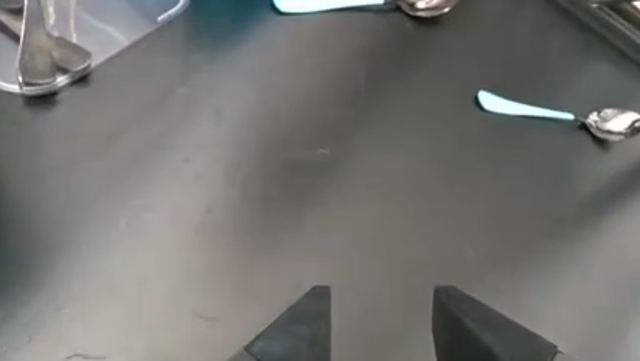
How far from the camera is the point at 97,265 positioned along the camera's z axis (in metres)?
0.23

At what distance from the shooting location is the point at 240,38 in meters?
0.34

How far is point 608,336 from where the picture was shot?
32.0 cm

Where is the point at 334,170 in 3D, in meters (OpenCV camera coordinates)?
(0.009, -0.006, 0.309)

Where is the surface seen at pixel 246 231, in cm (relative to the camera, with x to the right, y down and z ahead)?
(-3.9, 2.7, 26.6)

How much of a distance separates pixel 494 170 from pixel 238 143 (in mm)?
188

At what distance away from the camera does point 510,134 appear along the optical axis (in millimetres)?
392

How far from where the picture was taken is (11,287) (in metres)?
0.21

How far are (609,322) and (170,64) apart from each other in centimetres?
32.9

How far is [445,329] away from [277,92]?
25.2 cm

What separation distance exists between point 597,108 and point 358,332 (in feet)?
1.12

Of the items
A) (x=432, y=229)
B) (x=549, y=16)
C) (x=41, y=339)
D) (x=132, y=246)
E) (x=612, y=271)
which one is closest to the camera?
(x=41, y=339)

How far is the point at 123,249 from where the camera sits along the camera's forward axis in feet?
0.78

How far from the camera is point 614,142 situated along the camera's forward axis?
44.2cm

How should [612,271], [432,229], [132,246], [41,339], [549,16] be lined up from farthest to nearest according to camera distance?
1. [549,16]
2. [612,271]
3. [432,229]
4. [132,246]
5. [41,339]

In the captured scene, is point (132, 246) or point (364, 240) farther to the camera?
point (364, 240)

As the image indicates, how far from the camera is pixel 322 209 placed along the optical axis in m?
0.29

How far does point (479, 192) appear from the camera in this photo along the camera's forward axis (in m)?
0.35

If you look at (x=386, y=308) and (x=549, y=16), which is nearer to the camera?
(x=386, y=308)

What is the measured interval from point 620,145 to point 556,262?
0.17m

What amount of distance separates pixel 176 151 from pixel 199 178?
0.064 ft

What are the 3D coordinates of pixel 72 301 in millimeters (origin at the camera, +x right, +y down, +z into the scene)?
(-108, 53, 218)
